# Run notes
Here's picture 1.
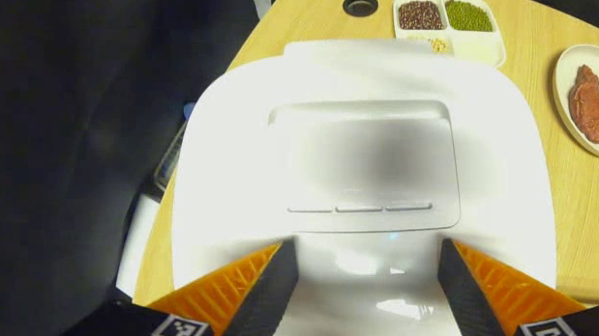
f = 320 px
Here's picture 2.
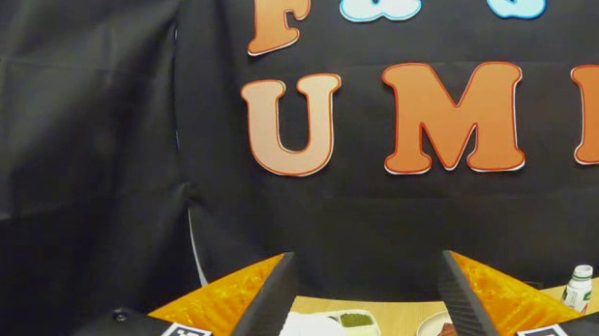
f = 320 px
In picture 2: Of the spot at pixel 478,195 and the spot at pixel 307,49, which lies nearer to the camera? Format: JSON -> {"answer": "spot at pixel 478,195"}
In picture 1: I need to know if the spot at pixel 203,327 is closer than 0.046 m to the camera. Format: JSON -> {"answer": false}
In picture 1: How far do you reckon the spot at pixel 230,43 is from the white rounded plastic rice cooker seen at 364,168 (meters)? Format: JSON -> {"answer_m": 1.002}
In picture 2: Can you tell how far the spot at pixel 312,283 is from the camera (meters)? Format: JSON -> {"answer_m": 0.908}
